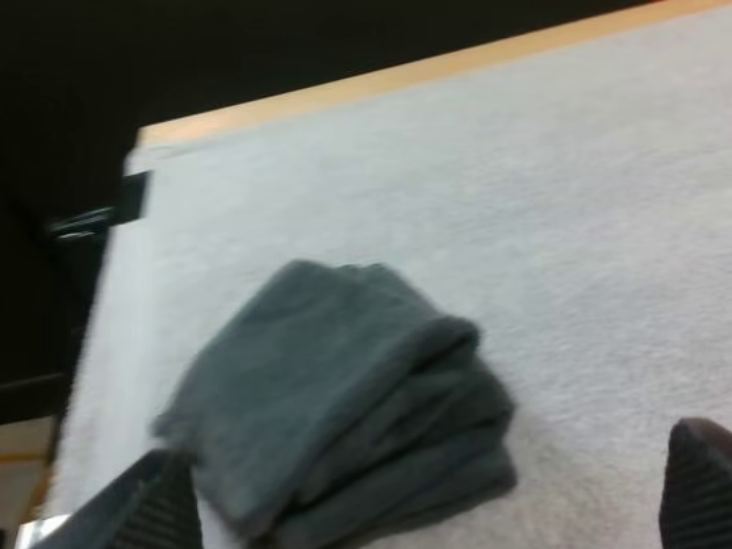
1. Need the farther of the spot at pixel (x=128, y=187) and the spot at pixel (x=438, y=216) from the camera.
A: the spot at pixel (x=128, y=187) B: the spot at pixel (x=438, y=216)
A: the spot at pixel (x=128, y=187)
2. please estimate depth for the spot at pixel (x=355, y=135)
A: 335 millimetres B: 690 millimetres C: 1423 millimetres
B: 690 millimetres
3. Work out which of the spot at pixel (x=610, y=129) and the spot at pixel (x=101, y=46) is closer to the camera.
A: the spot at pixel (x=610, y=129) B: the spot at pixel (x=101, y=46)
A: the spot at pixel (x=610, y=129)
